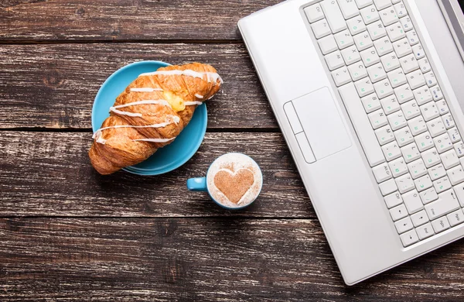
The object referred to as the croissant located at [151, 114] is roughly 6.6 inches long.
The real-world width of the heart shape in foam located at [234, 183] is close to 1.7 inches.
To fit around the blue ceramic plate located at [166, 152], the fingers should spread 5.2 inches.
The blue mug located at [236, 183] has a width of 2.5 inches.
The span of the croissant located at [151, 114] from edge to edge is 3.0 inches.
